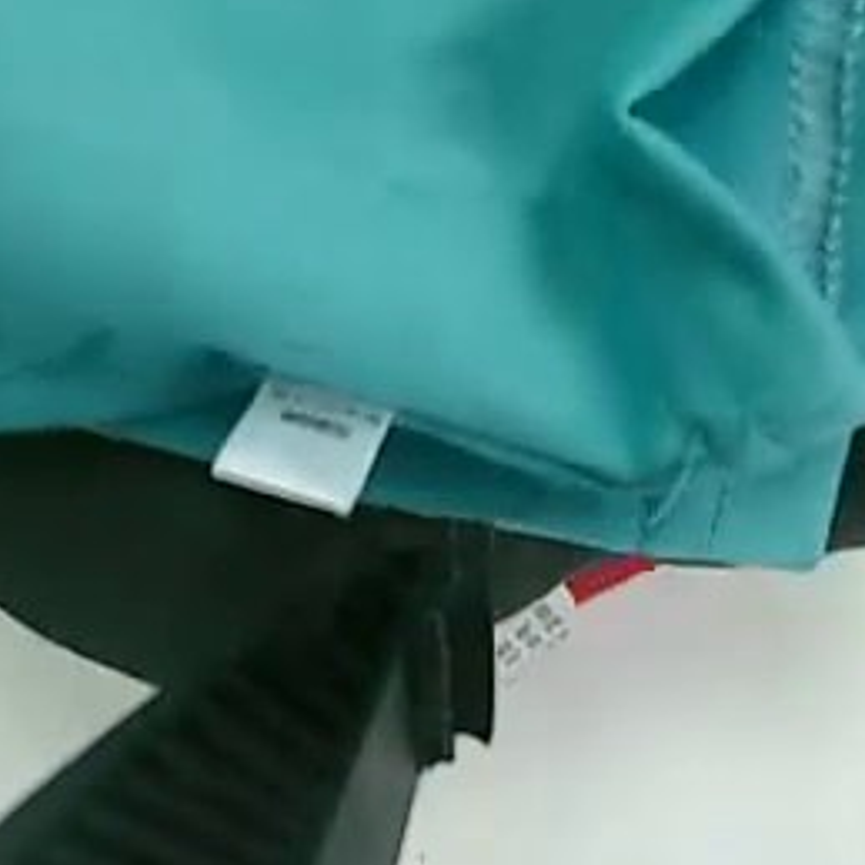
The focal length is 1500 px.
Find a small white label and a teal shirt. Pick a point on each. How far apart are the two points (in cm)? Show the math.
Small white label: pixel (305, 442), depth ≈ 14.9 cm
Teal shirt: pixel (48, 31), depth ≈ 14.8 cm
Offset across the image ≈ 4.7 cm
Depth offset = 14.9 − 14.8 = 0.1 cm
Distance = √(offset across the image² + depth offset²) = √(4.7² + 0.1²) = 4.7 cm
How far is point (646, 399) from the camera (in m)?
0.15
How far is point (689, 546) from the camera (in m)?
0.17
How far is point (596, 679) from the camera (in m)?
0.25
